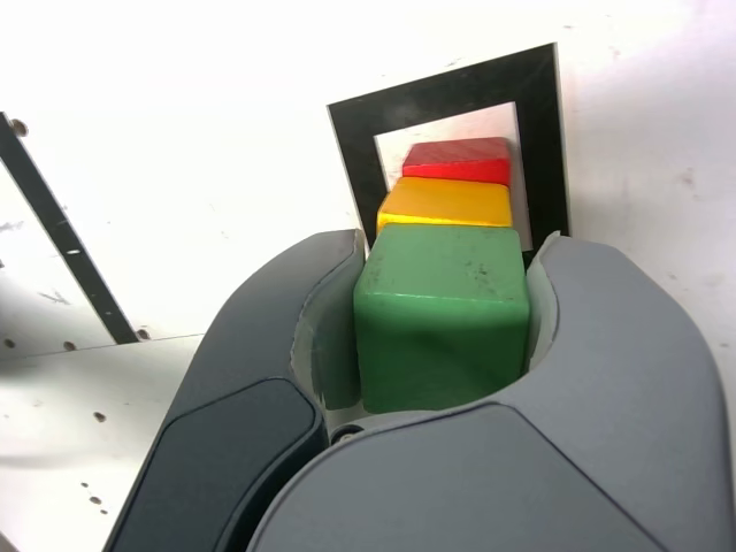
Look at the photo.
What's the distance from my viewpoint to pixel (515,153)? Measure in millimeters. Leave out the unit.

198

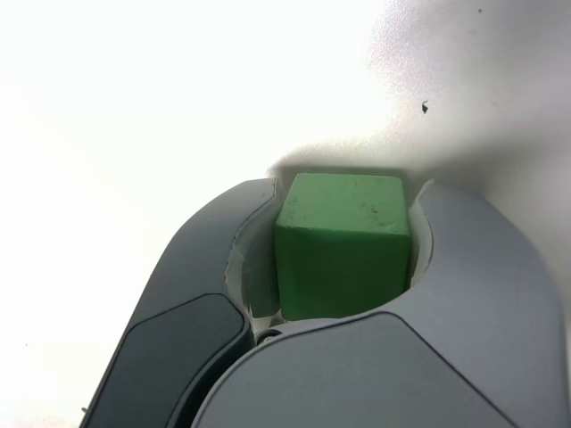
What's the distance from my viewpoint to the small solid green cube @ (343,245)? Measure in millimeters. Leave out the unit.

105

